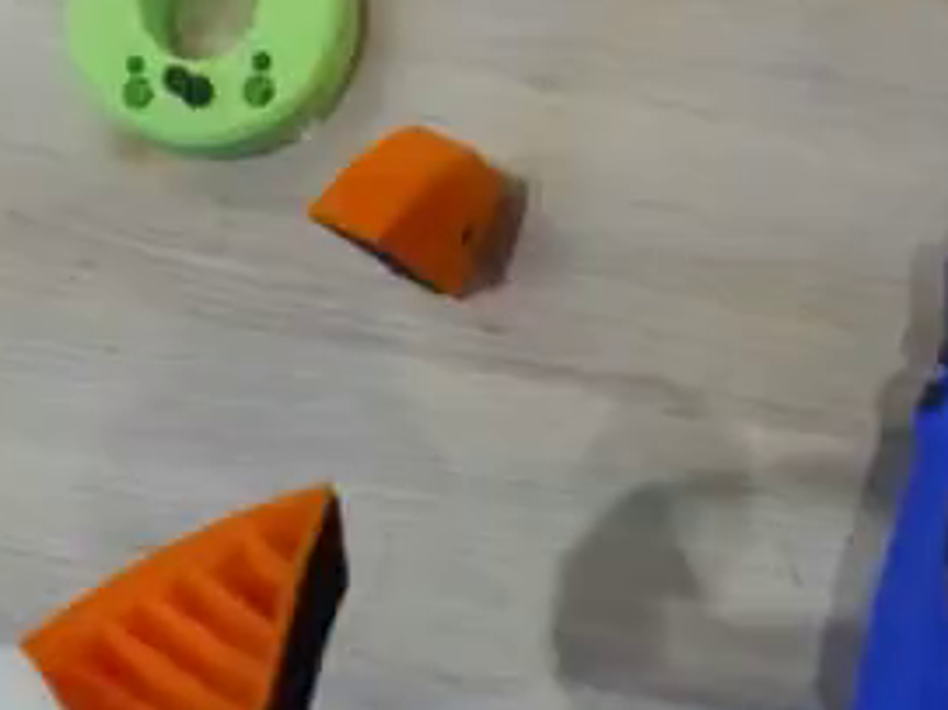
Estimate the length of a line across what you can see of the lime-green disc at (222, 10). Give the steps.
Real size ≈ 9.0 cm
Opposite edges: (68, 10), (358, 10)
Size in the image = 358 − 68 = 290 px
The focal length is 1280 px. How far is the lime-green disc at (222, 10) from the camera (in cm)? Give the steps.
Distance = focal length × real size ÷ size in the image = 1280 × 9.0 ÷ 290 = 39.7 cm
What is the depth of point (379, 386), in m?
0.40
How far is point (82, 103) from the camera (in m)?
0.41
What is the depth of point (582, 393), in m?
0.40
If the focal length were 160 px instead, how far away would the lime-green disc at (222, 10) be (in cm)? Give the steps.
Distance = focal length × real size ÷ size in the image = 160 × 9.0 ÷ 290 = 5.0 cm
